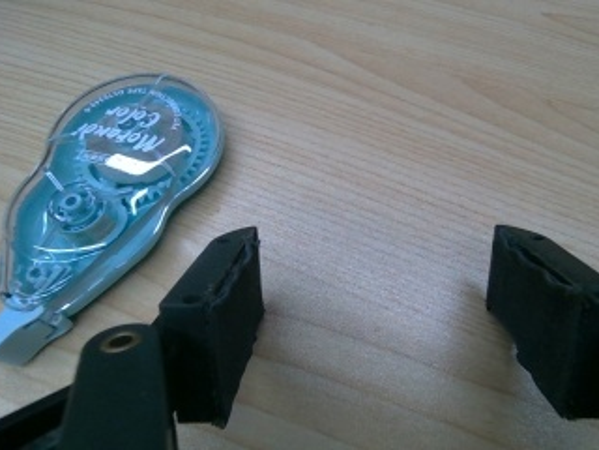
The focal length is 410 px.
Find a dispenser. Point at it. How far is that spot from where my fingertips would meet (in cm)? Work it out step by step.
Where the fingertips would meet: pixel (372, 248), depth: about 11.2 cm
Dispenser: pixel (115, 188), depth: about 11.8 cm
Ahead = object depth - fingertip depth = 11.8 - 11.2 = 0.6 cm
Right of the fingertips: about -7.5 cm
Down from the fingertips: about -1.7 cm
Total distance = sqrt(ahead^2 + right^2 + down^2) = sqrt(0.6^2 + (-7.5)^2 + (-1.7)^2) = 7.7 cm
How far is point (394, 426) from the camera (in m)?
0.096
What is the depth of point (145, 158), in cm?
12.1
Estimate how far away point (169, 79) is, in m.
0.135
